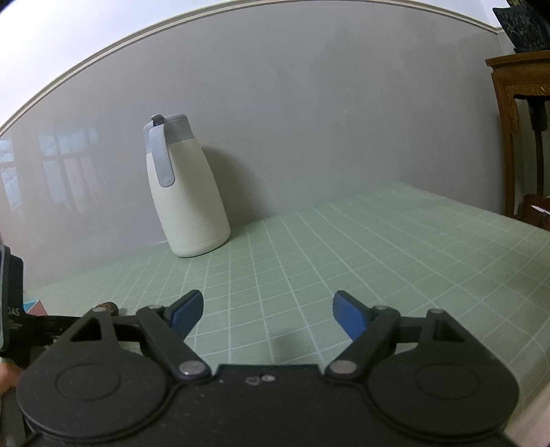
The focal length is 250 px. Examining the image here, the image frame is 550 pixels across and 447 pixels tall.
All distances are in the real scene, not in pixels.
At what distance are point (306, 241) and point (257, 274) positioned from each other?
0.349 ft

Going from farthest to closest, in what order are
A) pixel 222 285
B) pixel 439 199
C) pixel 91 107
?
pixel 91 107 → pixel 439 199 → pixel 222 285

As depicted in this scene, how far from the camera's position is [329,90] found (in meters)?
0.53

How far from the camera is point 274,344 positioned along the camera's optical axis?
8.36 inches

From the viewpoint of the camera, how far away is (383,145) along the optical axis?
0.57m

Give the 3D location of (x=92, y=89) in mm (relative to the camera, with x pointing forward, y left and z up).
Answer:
(461, 452, 371)

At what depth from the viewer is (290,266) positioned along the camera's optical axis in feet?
1.14

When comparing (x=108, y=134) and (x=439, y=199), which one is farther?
(x=108, y=134)

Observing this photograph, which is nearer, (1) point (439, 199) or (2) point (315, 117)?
(1) point (439, 199)

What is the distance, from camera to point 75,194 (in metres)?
0.53

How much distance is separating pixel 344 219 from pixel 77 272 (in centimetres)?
72.5

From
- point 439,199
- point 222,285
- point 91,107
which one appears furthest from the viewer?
point 91,107

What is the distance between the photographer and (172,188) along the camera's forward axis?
425 mm

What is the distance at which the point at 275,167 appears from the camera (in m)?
0.57

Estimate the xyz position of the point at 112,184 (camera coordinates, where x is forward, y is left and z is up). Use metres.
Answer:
(0.539, 0.385, 0.123)

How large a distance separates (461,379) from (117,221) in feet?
2.24

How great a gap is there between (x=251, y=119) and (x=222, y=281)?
371 millimetres

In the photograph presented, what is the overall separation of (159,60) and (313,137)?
420 millimetres

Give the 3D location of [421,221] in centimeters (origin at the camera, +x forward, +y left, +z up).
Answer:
(35.6, -24.4, 2.1)

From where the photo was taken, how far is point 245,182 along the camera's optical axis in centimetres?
57.1

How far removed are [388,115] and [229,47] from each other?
425 mm

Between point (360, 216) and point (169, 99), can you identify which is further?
point (169, 99)

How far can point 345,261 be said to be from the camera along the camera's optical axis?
0.32 metres
